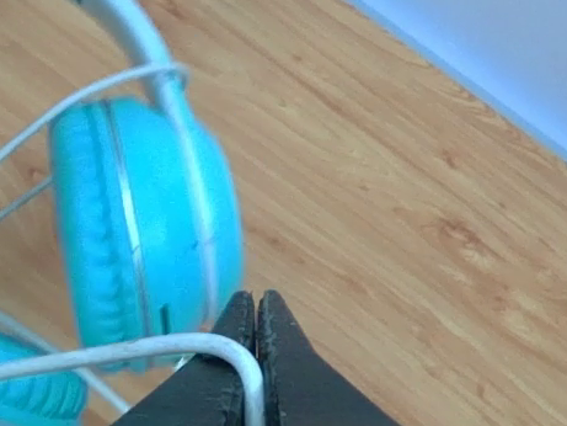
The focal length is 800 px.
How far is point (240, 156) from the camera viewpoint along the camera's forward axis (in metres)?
0.574

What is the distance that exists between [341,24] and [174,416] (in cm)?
63.7

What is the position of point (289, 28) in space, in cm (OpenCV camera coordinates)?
(0.5, -15.4, 66.1)

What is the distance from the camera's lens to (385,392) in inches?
20.61

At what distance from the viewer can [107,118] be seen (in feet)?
0.792

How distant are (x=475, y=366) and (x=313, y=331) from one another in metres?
0.125

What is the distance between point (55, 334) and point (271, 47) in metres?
0.301

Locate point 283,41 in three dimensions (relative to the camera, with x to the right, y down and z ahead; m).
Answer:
(0.000, -0.141, 0.652)

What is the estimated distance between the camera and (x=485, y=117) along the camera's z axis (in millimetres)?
704

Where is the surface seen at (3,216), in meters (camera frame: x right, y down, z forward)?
(-0.170, 0.002, 0.477)

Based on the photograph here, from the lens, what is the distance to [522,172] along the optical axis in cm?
68.4

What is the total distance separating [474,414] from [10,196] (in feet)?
1.106

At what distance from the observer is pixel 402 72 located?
0.689 m

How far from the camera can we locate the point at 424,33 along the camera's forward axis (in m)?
0.720

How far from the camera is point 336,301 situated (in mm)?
545

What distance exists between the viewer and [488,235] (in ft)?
2.075

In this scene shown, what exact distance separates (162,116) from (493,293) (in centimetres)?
41.3

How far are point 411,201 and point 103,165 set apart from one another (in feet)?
1.368
